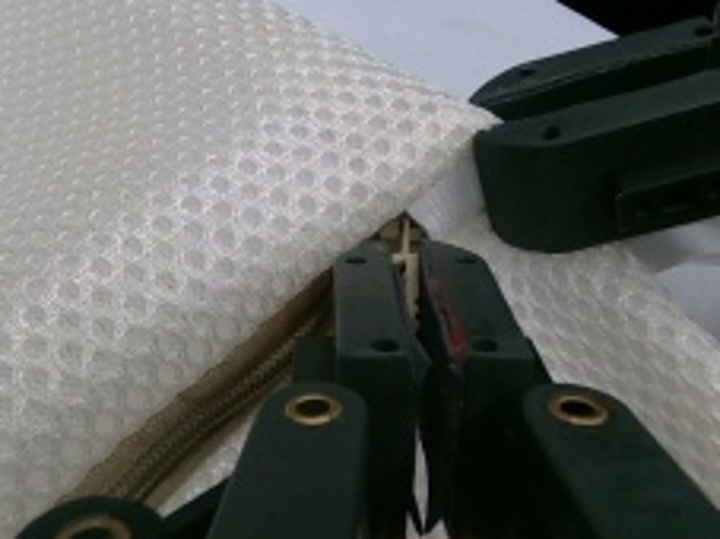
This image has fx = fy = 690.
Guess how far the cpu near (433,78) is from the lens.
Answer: Not visible.
